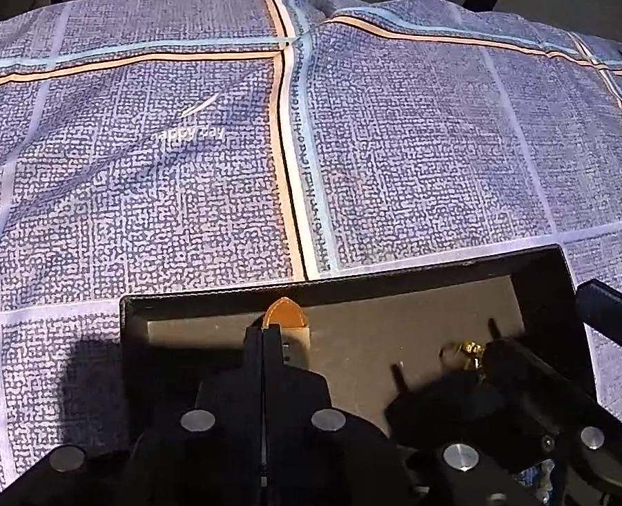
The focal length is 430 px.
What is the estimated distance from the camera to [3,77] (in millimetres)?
192

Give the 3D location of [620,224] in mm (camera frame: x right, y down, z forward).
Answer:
(227, -16, 248)

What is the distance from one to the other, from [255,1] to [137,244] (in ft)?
0.659

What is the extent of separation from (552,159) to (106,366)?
0.969 feet

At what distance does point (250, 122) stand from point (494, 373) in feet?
0.540

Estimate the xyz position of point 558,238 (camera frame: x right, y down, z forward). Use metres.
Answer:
(0.157, -0.007, 0.234)

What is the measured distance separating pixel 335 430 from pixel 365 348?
11.2 cm

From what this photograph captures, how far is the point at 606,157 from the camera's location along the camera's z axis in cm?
26.4

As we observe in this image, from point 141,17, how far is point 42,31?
70 mm

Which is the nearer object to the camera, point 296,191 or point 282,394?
point 282,394

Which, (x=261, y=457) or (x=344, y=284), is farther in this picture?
(x=344, y=284)

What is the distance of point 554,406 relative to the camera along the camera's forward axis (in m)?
0.100

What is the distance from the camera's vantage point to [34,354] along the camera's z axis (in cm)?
15.4

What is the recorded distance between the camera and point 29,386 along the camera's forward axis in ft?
0.490

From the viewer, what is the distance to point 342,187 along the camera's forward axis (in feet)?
0.710

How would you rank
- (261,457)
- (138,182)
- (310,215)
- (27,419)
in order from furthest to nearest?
(310,215) → (138,182) → (27,419) → (261,457)

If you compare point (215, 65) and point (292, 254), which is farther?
point (215, 65)

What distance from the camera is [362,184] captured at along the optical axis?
0.721 ft

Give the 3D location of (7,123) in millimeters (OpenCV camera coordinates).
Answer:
(-169, -71, 185)

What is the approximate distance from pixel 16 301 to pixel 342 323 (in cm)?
15.2

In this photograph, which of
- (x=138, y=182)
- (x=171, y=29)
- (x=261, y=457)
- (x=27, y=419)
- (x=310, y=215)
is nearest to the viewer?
(x=261, y=457)

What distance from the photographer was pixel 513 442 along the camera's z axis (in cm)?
17.8

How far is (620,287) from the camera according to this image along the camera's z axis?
0.768 feet
